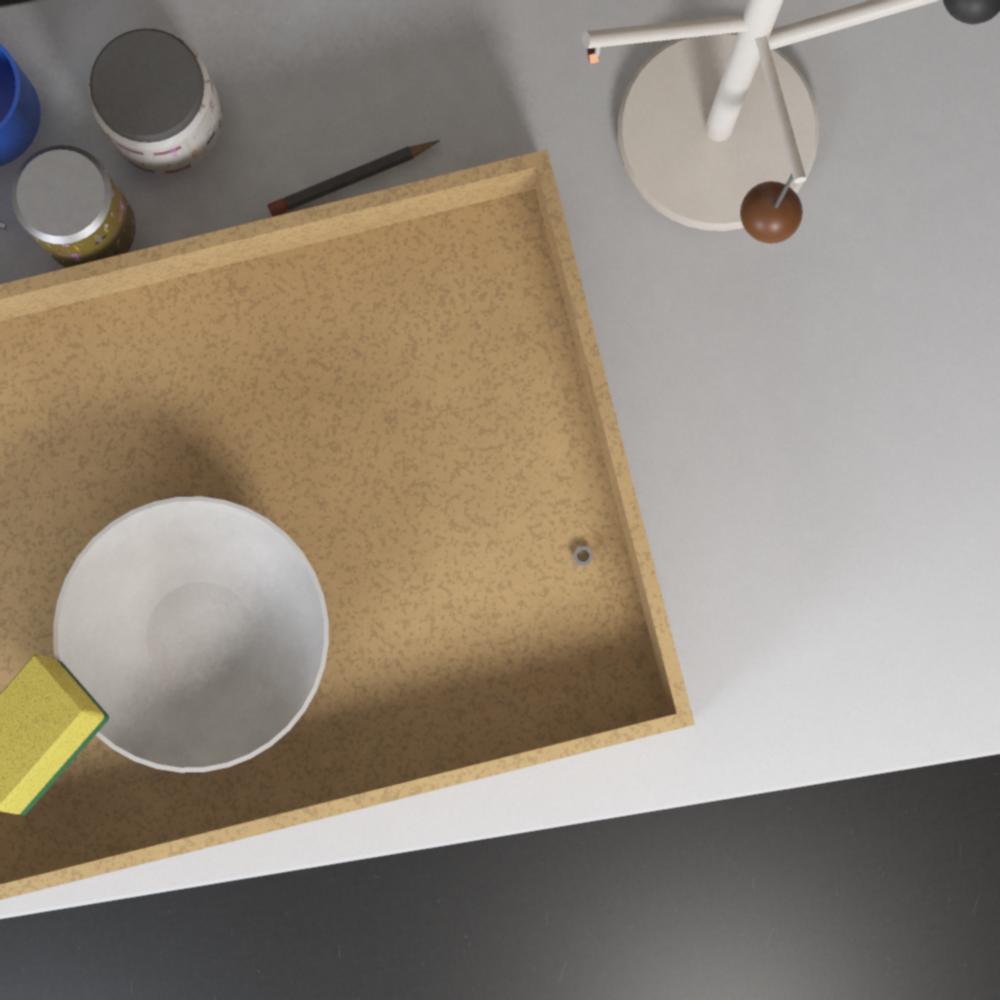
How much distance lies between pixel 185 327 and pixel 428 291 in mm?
172

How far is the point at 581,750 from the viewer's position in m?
1.722

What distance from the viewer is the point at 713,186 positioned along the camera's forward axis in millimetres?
1817

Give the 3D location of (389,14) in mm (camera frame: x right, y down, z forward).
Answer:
(-78, -344, 1842)

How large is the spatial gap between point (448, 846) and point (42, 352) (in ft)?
2.495

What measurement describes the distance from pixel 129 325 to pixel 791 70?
498mm

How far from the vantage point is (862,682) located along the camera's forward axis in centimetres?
180.1

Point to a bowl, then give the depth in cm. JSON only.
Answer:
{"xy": [193, 632], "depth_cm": 179.7}

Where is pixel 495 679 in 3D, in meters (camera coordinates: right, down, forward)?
(-0.003, 0.124, 1.798)

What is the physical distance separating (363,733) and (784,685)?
11.55 inches

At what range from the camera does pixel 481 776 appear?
1.721 metres

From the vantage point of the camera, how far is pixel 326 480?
181.0cm

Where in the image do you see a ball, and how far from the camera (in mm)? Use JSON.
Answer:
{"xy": [768, 216], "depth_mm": 1636}

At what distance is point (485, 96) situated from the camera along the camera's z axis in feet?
6.026

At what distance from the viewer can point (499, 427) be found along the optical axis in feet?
5.949

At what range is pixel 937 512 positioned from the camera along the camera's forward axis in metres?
1.811
